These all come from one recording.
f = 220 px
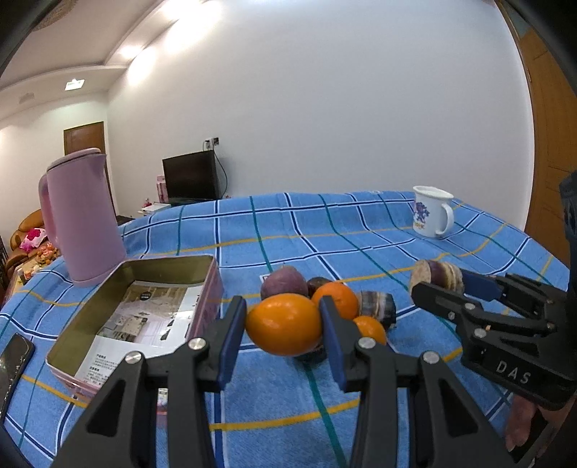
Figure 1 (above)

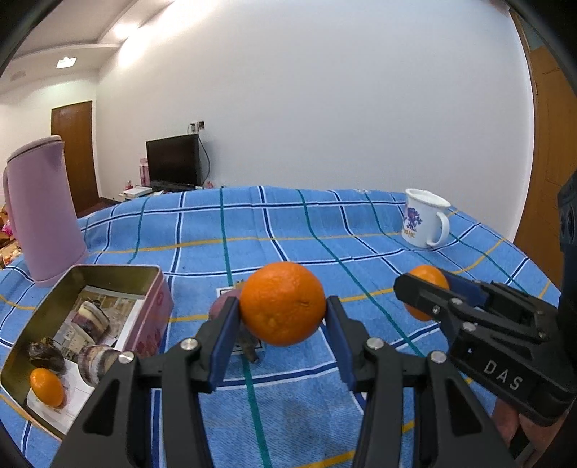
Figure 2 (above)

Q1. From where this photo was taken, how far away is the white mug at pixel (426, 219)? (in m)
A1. Around 0.346 m.

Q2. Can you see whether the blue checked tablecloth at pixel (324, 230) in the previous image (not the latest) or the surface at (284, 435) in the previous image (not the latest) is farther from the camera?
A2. The blue checked tablecloth at pixel (324, 230) in the previous image (not the latest).

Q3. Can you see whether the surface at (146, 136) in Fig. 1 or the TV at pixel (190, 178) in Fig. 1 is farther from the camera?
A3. The surface at (146, 136) in Fig. 1.

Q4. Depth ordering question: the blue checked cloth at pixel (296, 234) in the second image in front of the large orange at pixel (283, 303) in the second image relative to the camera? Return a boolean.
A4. False

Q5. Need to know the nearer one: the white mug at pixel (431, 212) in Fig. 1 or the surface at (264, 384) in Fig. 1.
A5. The surface at (264, 384) in Fig. 1.

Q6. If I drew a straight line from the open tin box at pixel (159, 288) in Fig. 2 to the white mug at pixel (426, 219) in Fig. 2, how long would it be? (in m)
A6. Around 0.428 m.

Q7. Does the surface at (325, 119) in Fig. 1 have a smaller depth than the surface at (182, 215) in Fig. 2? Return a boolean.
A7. False

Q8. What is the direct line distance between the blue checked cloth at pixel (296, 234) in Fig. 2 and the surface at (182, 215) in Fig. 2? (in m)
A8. Around 0.208 m.

